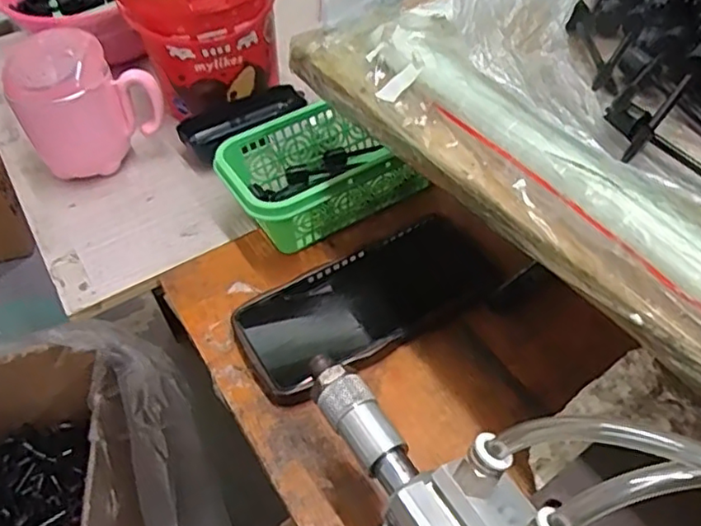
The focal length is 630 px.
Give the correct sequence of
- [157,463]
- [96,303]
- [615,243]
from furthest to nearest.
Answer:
1. [157,463]
2. [96,303]
3. [615,243]

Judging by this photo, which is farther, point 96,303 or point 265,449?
point 96,303

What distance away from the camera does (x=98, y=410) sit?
67.9 cm

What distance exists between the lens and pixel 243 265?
0.446 metres

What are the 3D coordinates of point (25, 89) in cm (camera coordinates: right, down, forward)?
(-24.1, -12.9, 46.6)

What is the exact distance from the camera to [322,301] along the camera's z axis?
0.472 metres

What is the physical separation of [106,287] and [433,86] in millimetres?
269

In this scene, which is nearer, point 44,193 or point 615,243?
point 615,243

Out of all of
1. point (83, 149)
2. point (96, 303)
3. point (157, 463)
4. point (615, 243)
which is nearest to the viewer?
point (615, 243)

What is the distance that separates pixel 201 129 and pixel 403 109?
0.274m

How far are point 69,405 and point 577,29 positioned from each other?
770 mm

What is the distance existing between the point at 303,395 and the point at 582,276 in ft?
0.605

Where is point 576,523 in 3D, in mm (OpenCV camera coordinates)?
(72, 83, 201)

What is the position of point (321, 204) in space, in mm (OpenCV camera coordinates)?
(-20, -39, 420)

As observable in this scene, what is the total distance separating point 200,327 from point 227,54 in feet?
0.788

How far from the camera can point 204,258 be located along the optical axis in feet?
1.489

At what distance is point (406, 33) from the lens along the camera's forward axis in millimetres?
344

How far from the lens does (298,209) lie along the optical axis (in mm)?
405

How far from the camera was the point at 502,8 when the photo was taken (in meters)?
0.293

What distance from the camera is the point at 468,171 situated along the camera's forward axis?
11.11 inches

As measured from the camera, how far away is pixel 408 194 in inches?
18.56

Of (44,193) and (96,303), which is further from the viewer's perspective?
(44,193)

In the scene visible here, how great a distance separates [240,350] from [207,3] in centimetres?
27.0
